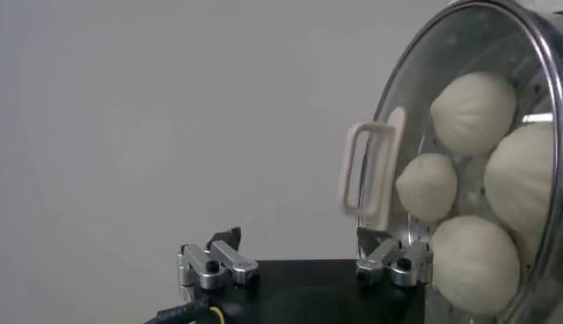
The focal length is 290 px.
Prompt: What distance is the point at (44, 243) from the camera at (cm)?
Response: In camera coordinates, the point at (44, 243) has a depth of 57.0 cm.

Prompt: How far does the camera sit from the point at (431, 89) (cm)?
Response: Measured from the camera, the point at (431, 89) is 31.3 cm away.

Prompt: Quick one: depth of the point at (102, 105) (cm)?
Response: By my estimate, the point at (102, 105) is 55.9 cm from the camera.

